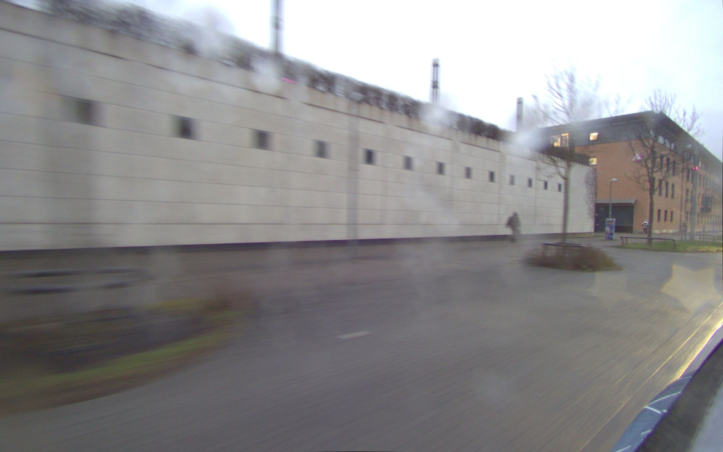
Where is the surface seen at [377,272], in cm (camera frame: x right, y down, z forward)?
(48, 112, 849)

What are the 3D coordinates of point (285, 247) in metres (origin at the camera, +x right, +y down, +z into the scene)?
(-2.41, 0.85, 12.77)

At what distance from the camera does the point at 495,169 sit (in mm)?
21743

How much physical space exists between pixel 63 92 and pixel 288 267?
554 cm

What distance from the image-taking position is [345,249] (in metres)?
12.8

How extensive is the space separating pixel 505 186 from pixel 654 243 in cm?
805

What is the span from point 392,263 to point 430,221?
855 centimetres

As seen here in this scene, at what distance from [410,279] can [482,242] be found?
38.1ft

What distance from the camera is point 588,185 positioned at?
31033 millimetres

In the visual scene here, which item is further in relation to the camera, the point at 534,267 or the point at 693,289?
the point at 534,267

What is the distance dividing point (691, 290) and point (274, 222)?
11.1 m

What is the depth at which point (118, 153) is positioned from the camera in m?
9.84

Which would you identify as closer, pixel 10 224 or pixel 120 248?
pixel 10 224

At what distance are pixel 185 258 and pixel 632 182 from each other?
173 feet

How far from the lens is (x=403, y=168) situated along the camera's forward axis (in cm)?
1682

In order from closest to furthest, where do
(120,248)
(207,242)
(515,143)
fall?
(120,248), (207,242), (515,143)

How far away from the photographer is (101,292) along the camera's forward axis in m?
5.72

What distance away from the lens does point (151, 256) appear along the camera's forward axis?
31.2ft

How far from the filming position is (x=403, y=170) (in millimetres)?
16820

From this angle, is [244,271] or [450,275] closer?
[244,271]

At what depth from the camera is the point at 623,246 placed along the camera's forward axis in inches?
772

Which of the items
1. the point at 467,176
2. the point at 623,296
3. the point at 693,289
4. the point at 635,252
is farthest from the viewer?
the point at 467,176

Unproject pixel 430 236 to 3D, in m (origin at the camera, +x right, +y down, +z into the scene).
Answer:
(3.60, 0.70, 18.13)
